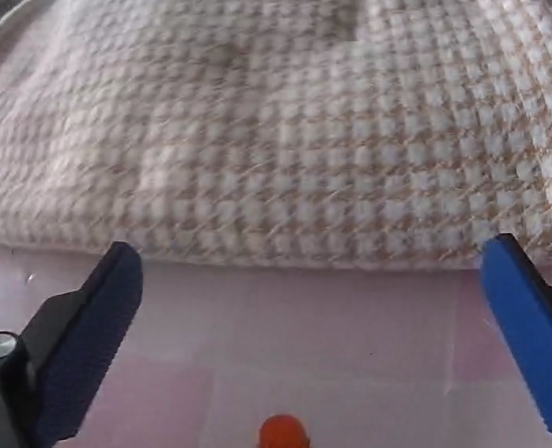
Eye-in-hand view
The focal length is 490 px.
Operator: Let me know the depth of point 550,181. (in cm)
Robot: 17.8
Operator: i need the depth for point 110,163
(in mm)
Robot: 236
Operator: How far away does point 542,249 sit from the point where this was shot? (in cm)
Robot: 17.1
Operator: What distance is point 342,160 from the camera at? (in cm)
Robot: 20.5
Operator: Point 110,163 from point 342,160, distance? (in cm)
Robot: 11.6
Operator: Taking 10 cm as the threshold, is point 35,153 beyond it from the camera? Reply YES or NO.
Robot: YES
